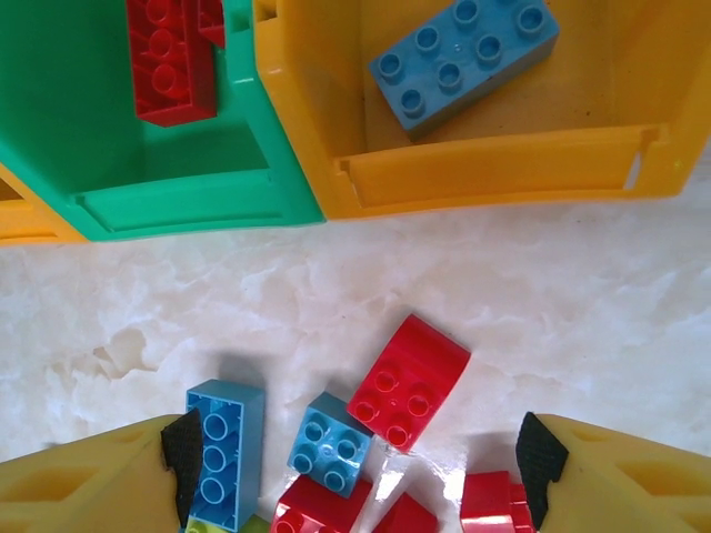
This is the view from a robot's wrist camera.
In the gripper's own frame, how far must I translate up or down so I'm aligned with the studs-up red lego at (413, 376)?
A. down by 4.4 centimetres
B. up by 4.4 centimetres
A.
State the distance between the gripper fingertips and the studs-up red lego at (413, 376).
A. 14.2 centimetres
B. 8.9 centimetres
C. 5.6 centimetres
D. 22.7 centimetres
B.
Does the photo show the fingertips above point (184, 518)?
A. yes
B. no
A.
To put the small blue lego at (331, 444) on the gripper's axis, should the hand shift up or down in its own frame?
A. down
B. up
A.
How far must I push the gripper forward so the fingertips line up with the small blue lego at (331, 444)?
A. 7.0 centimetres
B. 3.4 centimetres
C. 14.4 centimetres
A.
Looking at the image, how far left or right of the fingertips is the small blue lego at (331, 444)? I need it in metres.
left by 0.011 metres
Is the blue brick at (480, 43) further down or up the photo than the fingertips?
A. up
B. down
A.
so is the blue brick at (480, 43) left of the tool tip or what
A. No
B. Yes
A.
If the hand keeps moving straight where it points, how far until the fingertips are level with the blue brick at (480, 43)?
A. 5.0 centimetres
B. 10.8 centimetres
B.
